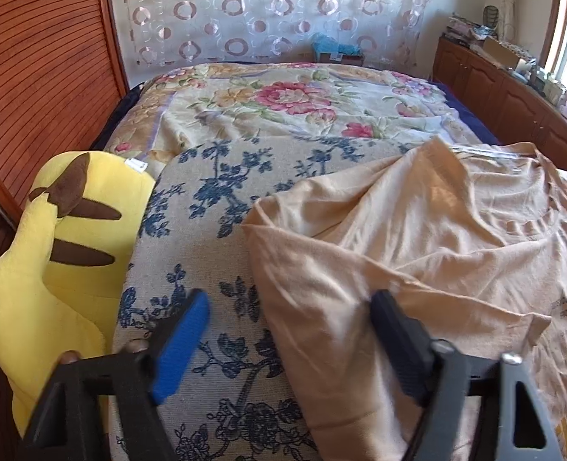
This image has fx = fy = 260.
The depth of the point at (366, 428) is 7cm.
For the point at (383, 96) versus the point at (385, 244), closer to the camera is the point at (385, 244).
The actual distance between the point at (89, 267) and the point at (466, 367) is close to 32cm.
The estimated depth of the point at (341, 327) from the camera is 9cm.
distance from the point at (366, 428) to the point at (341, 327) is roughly 4cm
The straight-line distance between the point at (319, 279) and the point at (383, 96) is 98cm.
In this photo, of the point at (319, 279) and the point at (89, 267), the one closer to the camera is the point at (319, 279).
